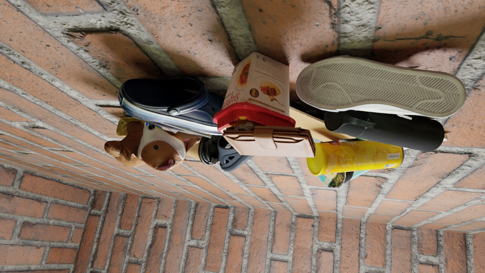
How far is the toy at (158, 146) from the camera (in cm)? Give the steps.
Edges: (106, 141), (184, 158)
True span parallel to the image plane ≈ 18.7 cm
Apparent span = √((184 − 106)² + (158 − 141)²) = 80 px
Focal length ≈ 350 px
Depth = focal length × true span ÷ apparent span = 350 × 18.7 ÷ 80 = 81.8 cm
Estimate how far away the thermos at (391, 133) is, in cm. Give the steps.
Edges: (324, 113), (444, 137)
True span parallel to the image plane ≈ 22.9 cm
Apparent span = √((444 − 324)² + (137 − 113)²) = 122 px
Depth = focal length × true span ÷ apparent span = 350 × 22.9 ÷ 122 = 65.7 cm
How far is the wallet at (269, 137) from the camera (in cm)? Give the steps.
Edges: (223, 137), (314, 142)
True span parallel to the image plane ≈ 14.4 cm
Apparent span = √((314 − 223)² + (142 − 137)²) = 91 px
Depth = focal length × true span ÷ apparent span = 350 × 14.4 ÷ 91 = 55.4 cm
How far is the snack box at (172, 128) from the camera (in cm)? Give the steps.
Edges: (123, 113), (211, 137)
True span parallel to the image plane ≈ 21.1 cm
Apparent span = √((211 − 123)² + (137 − 113)²) = 91 px
Depth = focal length × true span ÷ apparent span = 350 × 21.1 ÷ 91 = 81.2 cm
